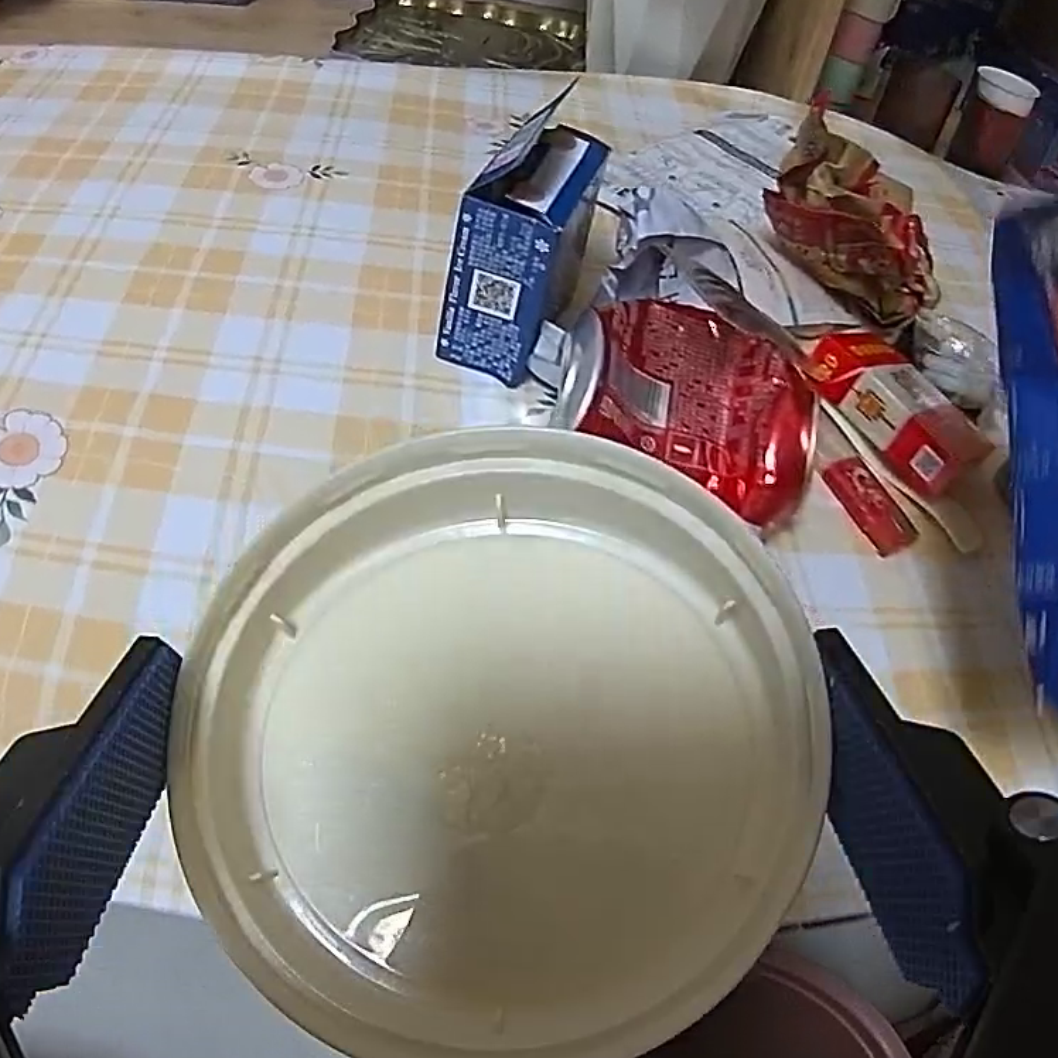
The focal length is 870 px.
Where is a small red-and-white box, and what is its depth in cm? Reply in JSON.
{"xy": [893, 427], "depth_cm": 35.1}
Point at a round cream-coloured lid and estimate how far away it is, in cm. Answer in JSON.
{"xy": [500, 760], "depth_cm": 10.6}
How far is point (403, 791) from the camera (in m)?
0.104
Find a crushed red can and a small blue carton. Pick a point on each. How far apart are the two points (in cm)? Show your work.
Crushed red can: at (695, 406), depth ~ 32.4 cm
Small blue carton: at (521, 258), depth ~ 32.6 cm
Offset across the image ~ 8.7 cm
Depth offset = 32.6 - 32.4 = 0.2 cm
Distance = sqrt(offset across the image**2 + depth offset**2) = sqrt(8.7**2 + 0.2**2) = 8.7 cm
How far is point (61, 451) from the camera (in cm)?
29.8
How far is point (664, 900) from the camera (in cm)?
9.6
